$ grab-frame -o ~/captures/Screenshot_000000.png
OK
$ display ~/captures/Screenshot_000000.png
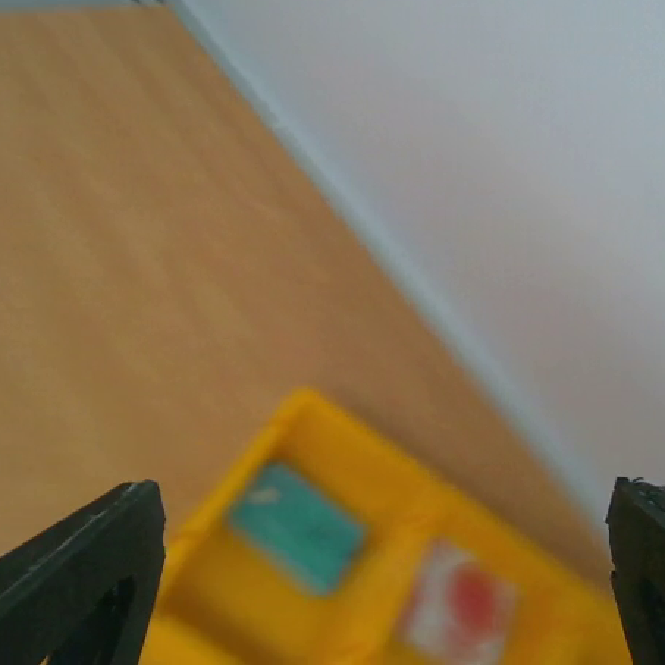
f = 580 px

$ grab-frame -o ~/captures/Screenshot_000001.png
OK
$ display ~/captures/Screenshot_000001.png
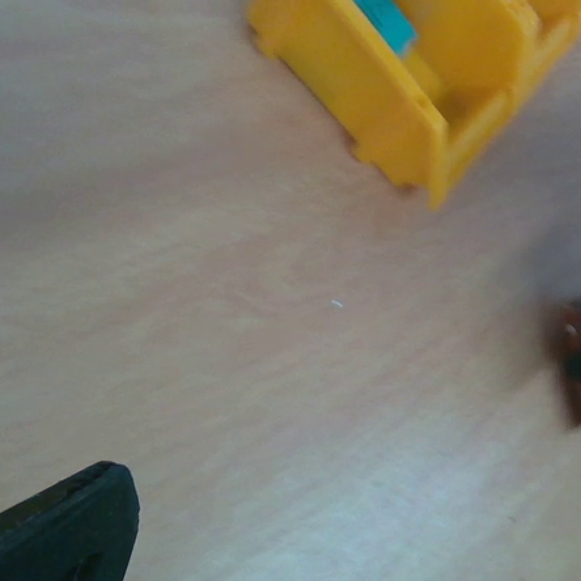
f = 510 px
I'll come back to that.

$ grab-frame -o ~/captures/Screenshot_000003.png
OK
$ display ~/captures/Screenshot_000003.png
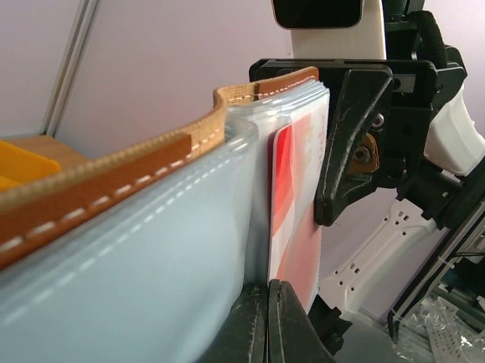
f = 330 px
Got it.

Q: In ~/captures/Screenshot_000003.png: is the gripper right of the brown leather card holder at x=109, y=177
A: Yes.
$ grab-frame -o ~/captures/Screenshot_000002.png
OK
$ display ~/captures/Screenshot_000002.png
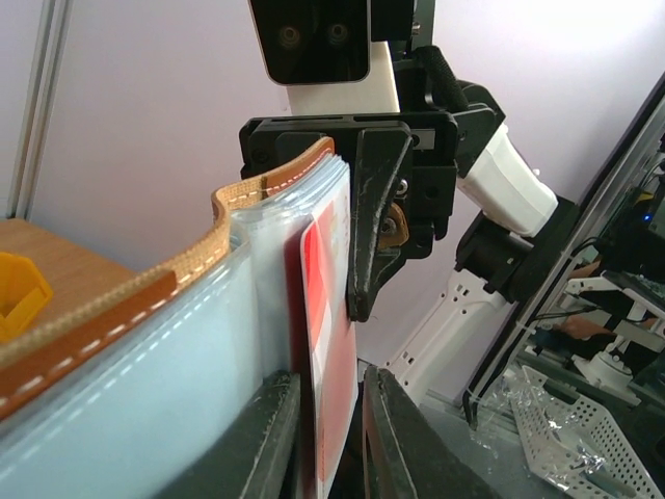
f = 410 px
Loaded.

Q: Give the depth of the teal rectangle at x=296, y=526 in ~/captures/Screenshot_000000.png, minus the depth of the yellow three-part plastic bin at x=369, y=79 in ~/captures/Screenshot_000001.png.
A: 4.5 inches.
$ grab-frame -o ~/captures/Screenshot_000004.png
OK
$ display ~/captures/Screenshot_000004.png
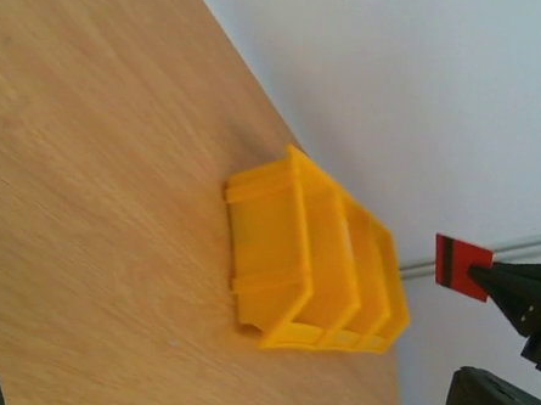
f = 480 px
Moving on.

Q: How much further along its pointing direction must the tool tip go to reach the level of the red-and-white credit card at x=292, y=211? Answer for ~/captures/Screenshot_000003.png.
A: 0.5 inches.
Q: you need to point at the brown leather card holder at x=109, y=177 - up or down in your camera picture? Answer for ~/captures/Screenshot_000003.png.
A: Up.
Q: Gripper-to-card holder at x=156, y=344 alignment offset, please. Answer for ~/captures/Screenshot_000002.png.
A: Left by 0.8 inches; up by 1.6 inches.
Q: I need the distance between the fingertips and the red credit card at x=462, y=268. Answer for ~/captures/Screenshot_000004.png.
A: 17.4 inches.
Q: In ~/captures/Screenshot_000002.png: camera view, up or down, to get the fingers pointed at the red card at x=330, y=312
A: Up.
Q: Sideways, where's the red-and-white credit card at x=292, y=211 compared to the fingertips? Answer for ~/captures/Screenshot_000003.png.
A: Right by 0.3 inches.
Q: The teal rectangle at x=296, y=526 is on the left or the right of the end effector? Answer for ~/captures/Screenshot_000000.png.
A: Left.
